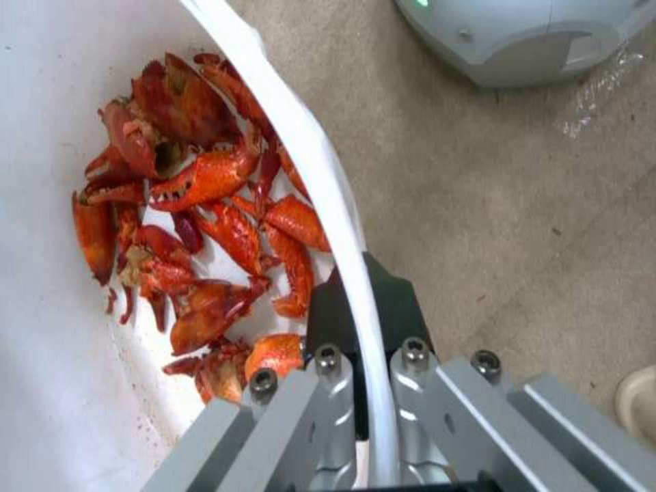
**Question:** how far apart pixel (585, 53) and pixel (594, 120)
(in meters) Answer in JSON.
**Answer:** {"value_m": 0.135}

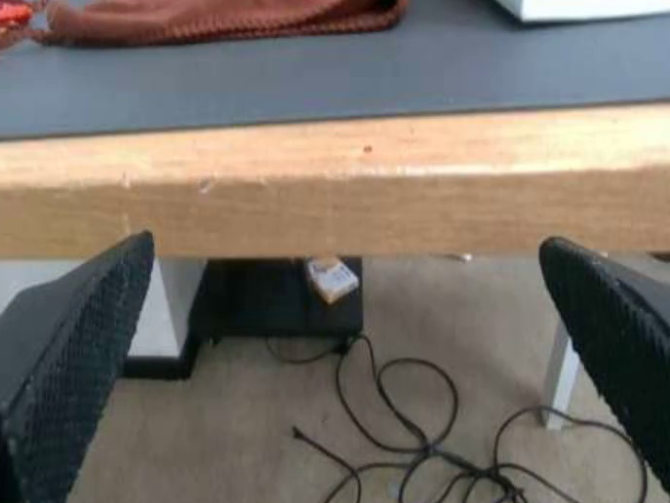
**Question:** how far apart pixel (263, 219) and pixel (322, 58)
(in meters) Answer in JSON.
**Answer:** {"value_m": 0.084}

